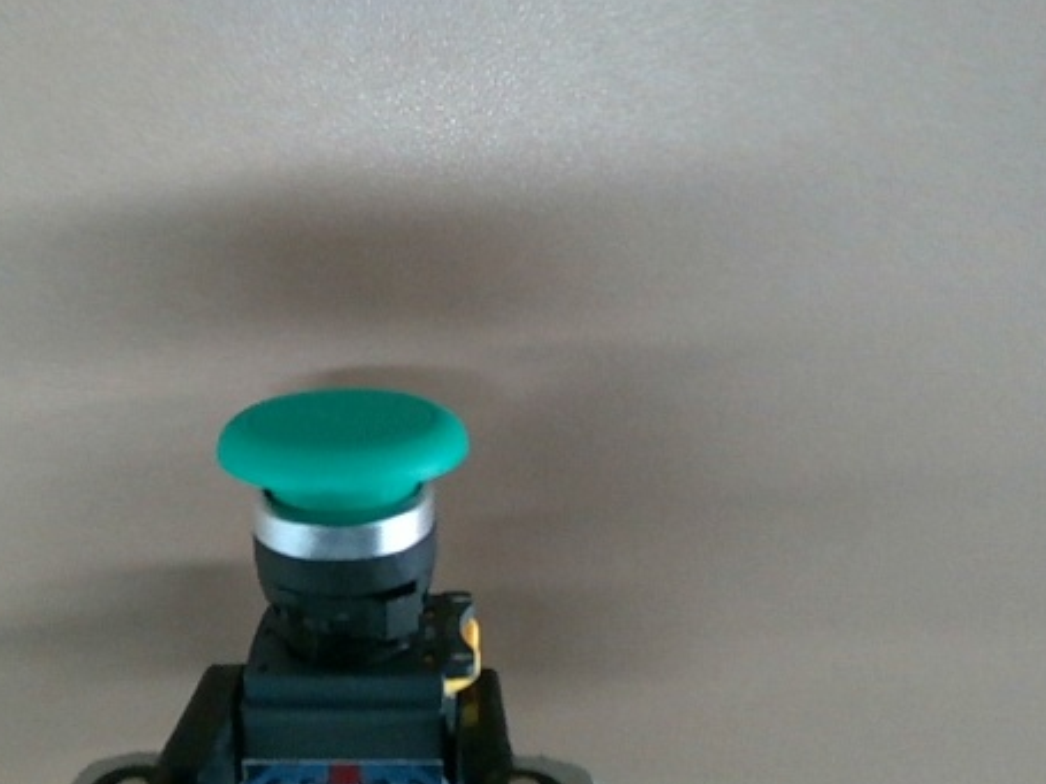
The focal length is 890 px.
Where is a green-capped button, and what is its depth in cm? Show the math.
Location: (341, 454)
Edge pixels: (219, 456), (463, 456)
Size in pixels = 463 - 219 = 244 px
Real size ≈ 3.7 cm
Distance from the camera = focal length * real size / size in pixels = 890 * 3.7 / 244 = 13.5 cm
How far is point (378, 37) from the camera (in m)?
0.168
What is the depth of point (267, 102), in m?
0.171
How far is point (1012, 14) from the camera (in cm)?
16.5
